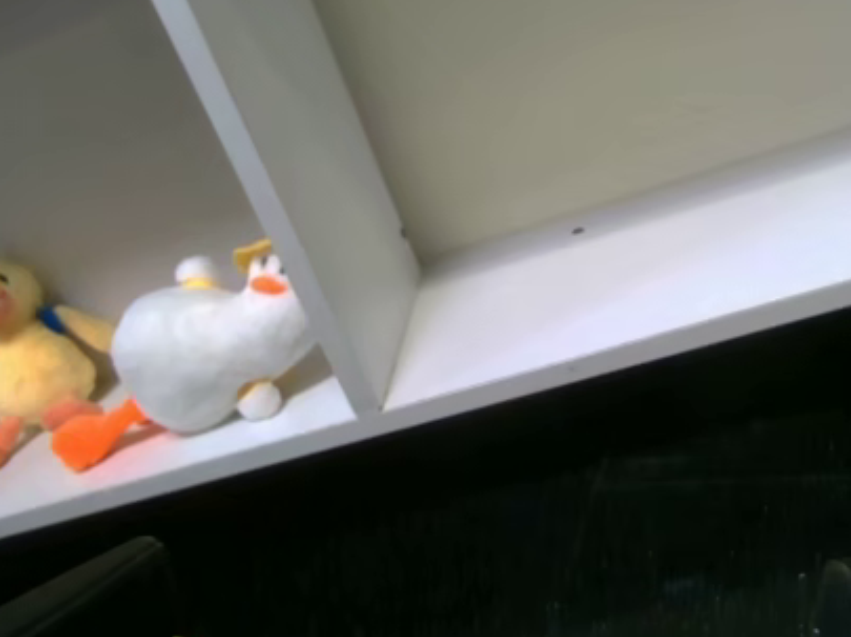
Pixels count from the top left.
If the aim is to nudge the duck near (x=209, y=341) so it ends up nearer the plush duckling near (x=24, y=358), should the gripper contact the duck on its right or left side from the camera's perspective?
right
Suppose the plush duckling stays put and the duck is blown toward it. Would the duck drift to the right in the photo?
no
